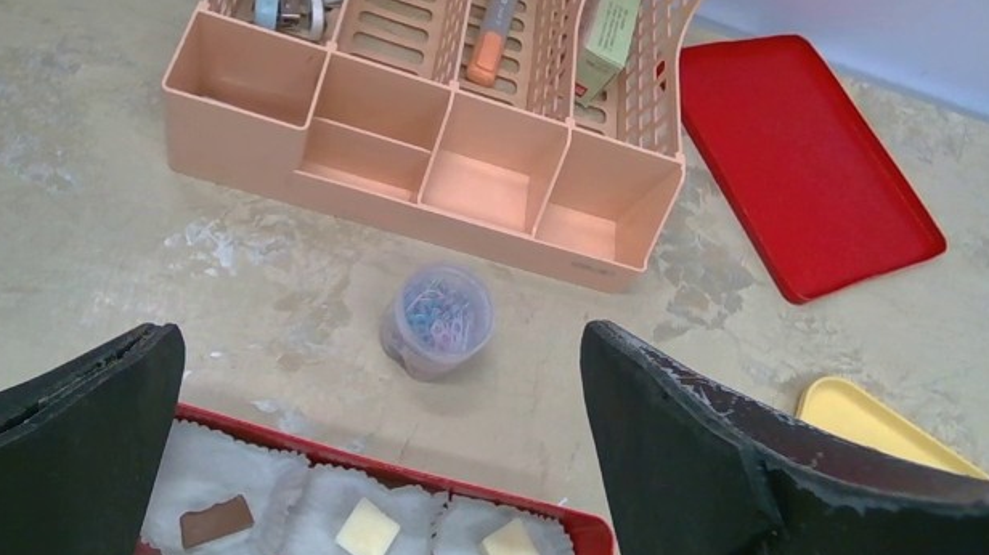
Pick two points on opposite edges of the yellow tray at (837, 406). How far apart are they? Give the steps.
True size ≈ 13.4 cm
Edges: (804, 392), (966, 459)
Size in pixels = sqrt((966 - 804)^2 + (459 - 392)^2) = 175 px
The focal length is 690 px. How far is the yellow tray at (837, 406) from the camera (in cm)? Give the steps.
Distance from the camera = focal length * true size / size in pixels = 690 * 13.4 / 175 = 52.8 cm
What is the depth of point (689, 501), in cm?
9.1
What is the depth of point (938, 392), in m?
0.539
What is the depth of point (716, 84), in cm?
63.2
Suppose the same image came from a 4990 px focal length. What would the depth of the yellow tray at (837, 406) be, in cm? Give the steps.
Distance from the camera = focal length * true size / size in pixels = 4990 * 13.4 / 175 = 382.1 cm
